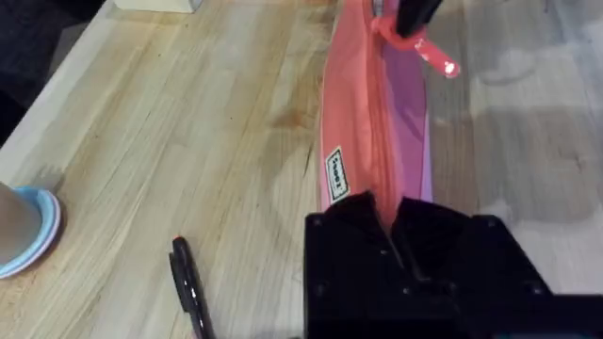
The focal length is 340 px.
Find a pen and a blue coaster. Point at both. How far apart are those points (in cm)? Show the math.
Pen: pixel (185, 273), depth ≈ 25.1 cm
Blue coaster: pixel (40, 198), depth ≈ 29.1 cm
Offset in the image plane ≈ 14.6 cm
Depth offset = 29.1 - 25.1 = 4.0 cm
Total distance = √(offset in the image plane² + depth offset²) = √(14.6² + 4.0²) = 15.1 cm
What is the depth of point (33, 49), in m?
1.799
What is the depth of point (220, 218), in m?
0.278
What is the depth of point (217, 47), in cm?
38.6
